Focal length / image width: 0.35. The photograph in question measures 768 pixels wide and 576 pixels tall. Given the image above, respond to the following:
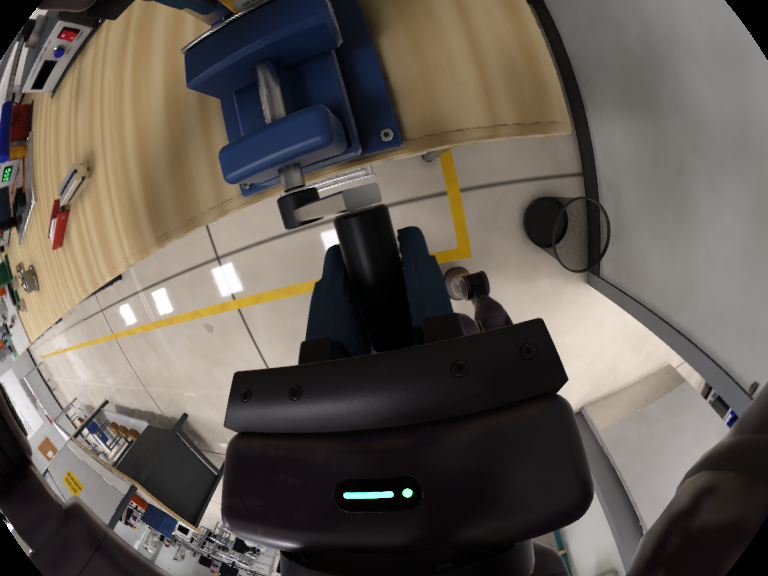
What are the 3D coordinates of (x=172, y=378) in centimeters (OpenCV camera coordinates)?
(-158.1, 67.7, 149.5)

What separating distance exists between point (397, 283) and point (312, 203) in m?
0.053

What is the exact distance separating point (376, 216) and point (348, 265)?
0.022m

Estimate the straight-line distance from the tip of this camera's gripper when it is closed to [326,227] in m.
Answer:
0.963

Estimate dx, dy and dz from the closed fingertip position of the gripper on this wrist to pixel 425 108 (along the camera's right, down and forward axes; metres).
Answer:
(0.034, -0.129, 0.045)

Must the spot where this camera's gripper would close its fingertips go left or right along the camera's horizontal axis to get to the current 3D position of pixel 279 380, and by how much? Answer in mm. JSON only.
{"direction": "left", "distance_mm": 29}

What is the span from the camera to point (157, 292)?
3.995ft

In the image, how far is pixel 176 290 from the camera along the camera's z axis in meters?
1.200

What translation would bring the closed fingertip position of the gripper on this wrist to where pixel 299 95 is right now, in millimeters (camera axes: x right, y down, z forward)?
(-56, -119, 12)

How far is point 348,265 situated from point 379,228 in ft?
0.062

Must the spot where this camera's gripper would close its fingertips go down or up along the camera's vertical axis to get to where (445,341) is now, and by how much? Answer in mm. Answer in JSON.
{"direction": "down", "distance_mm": 25}

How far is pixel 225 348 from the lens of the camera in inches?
51.85

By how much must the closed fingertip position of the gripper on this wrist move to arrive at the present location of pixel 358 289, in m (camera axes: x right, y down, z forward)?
(-0.009, 0.012, -0.027)

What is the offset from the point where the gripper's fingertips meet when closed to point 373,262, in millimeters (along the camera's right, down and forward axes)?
(-3, 2, -34)

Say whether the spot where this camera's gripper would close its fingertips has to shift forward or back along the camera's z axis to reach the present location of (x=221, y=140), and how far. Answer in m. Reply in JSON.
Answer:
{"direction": "forward", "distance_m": 0.059}

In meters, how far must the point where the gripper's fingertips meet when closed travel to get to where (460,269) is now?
0.920

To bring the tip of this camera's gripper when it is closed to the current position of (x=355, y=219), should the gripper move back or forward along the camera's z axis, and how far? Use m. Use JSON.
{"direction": "back", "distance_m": 0.040}

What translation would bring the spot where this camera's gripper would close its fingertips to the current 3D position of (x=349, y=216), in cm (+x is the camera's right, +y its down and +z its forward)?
(-1.1, -1.4, -4.0)

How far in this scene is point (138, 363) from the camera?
59.10 inches

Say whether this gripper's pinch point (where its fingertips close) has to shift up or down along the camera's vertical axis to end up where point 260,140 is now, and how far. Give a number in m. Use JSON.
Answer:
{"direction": "up", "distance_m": 0.066}
